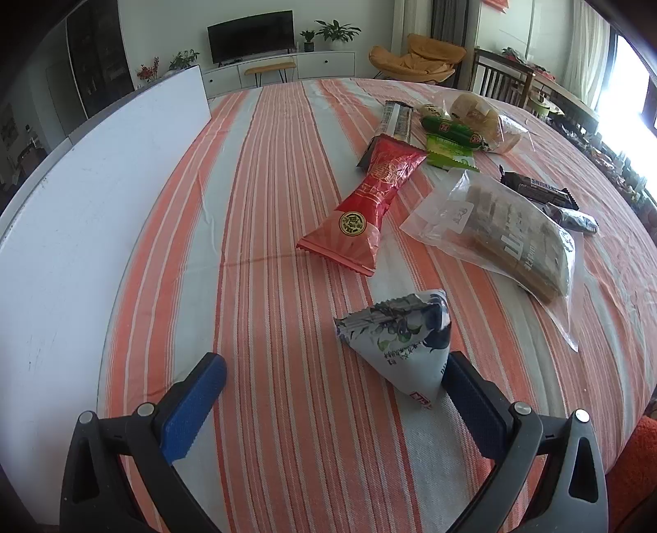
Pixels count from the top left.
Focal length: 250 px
I'm trying to figure out if the point at (x=366, y=85) or the point at (x=323, y=415) is closer to the camera. Which? point at (x=323, y=415)
If I'm looking through this camera, how far away is the point at (x=235, y=478) in centimetres? 8.0
How much further from the lens than the point at (x=479, y=431) is the point at (x=164, y=315) in centimetres? 5.9
From this vantage point, how far off is the point at (x=398, y=315) in centimetres? 9.0
